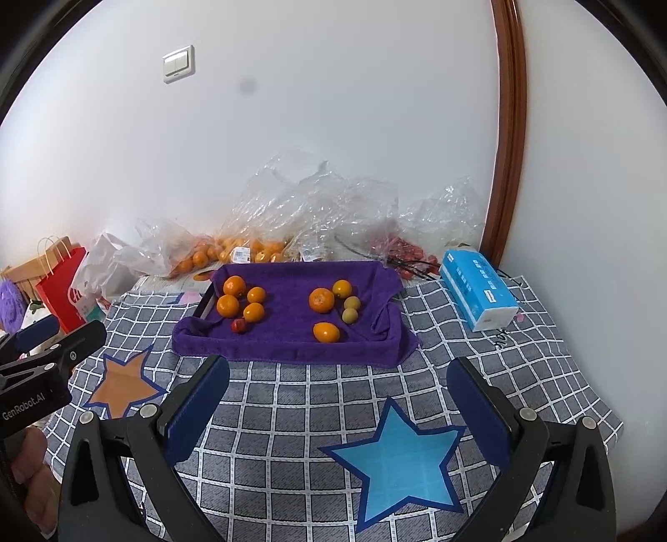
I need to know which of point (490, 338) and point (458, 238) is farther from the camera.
point (458, 238)

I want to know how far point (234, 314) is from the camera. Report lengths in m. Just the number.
0.412

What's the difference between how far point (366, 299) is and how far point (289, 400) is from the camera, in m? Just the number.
0.145

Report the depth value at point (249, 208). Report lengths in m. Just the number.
0.522

